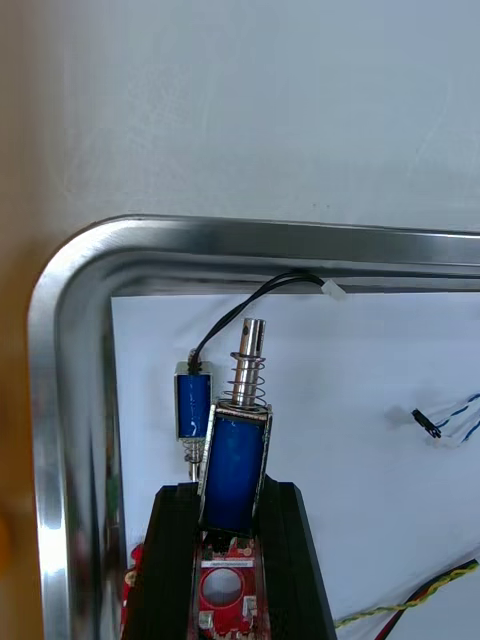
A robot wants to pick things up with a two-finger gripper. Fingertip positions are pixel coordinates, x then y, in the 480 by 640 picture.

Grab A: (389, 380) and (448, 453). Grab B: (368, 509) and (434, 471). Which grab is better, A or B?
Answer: A

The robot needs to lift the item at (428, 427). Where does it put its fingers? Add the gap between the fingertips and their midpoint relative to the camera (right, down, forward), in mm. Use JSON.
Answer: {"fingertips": [[398, 437], [440, 399]], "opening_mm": 26, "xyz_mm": [89, 51, 183]}

